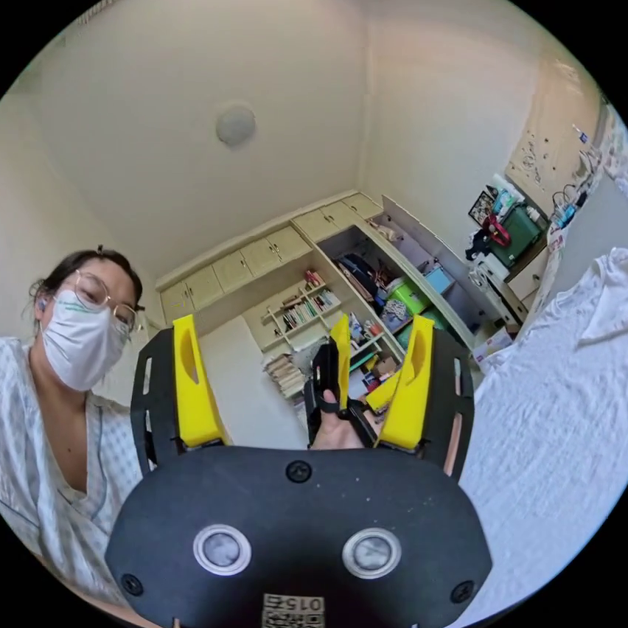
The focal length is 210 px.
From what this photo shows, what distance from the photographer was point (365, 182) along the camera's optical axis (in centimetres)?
409.4

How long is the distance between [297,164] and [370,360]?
3.618m

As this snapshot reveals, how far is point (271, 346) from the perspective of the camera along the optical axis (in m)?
3.783

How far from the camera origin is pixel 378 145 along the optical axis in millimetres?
3180

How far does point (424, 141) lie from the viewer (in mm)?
2390

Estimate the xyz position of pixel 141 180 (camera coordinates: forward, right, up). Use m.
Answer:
(1.900, -2.333, 1.839)

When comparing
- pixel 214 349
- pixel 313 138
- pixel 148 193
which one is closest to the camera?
pixel 148 193

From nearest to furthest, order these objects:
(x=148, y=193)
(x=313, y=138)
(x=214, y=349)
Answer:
1. (x=148, y=193)
2. (x=313, y=138)
3. (x=214, y=349)

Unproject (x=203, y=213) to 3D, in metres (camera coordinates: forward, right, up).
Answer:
(2.965, -1.833, 1.682)

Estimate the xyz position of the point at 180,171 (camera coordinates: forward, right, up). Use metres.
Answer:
(2.192, -1.858, 2.029)

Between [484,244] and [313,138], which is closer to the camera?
[484,244]

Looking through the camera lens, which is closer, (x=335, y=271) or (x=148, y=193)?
(x=148, y=193)

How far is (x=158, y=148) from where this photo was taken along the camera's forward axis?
1726mm

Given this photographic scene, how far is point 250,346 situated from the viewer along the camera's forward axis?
3860 millimetres

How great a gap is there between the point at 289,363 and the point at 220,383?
1601mm

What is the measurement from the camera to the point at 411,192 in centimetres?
324.4

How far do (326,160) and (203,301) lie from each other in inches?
138.95

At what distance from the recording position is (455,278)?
3376 mm

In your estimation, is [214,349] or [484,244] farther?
[214,349]

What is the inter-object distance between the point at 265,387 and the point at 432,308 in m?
3.182

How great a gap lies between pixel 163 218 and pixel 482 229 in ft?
15.097

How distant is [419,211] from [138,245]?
4.922 metres

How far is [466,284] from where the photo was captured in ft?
10.333
